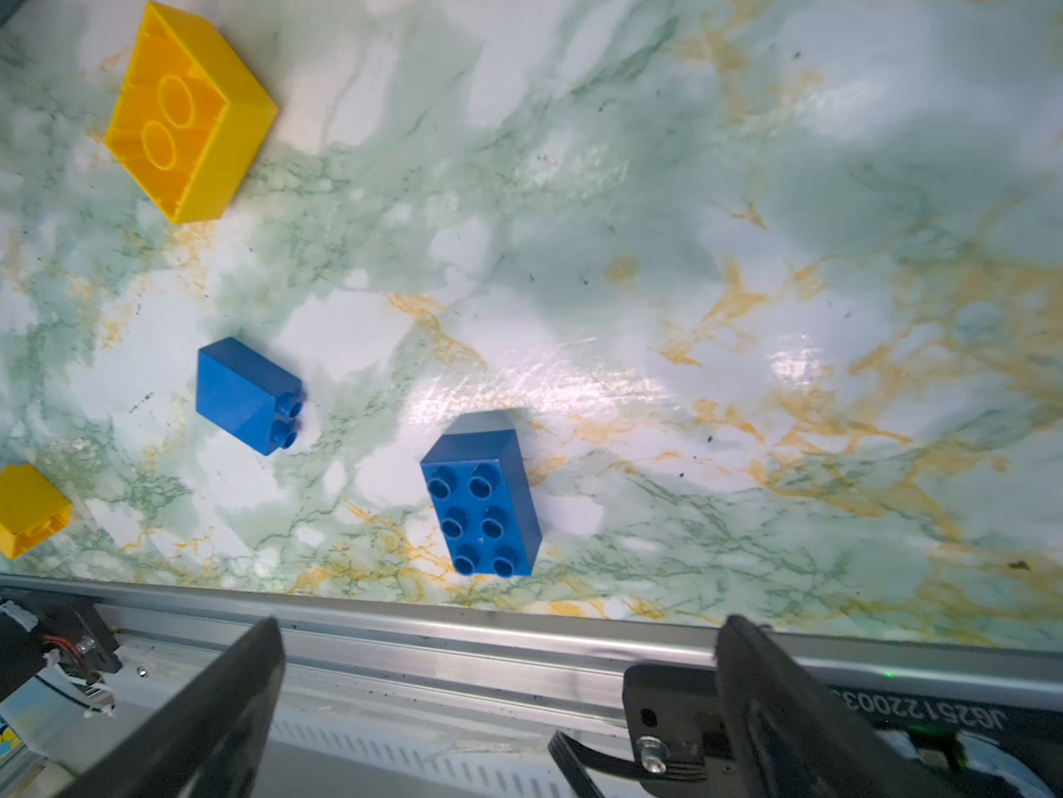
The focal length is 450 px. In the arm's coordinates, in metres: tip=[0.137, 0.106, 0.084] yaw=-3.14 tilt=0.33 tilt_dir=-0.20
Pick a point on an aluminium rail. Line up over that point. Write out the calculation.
Aluminium rail: at (446, 642)
Spot straight below the gripper: (558, 453)
Gap right in the picture ≈ -0.052 m
Gap up in the picture ≈ -0.118 m
Picture right, in the arm's axes = (cos(yaw), sin(yaw)) = (cos(-3.14), sin(-3.14)) = (-1.000, -0.002)
Picture up, in the arm's axes = (-sin(yaw), cos(yaw)) = (0.002, -1.000)
Move = gap right × picture right + gap up × picture up = -0.052 × (-1.000, -0.002) + (-0.118) × (0.002, -1.000) = (0.052, 0.118) m
New position = tip + move = (0.137, 0.106) + (0.052, 0.118) = (0.189, 0.224) m
Distance to move = √(0.052² + 0.118²) = 0.129 m
Already lined up (within 0.02 m)? 0.129 ≥ 0.02, so no
